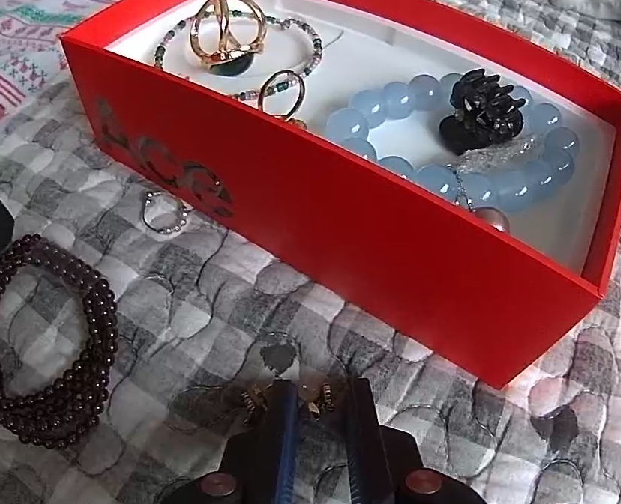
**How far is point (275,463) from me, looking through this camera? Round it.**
Approx. 3 in.

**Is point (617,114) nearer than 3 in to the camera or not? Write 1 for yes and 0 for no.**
0

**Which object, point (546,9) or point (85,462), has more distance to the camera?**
Point (546,9).

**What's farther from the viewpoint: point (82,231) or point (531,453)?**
Point (82,231).

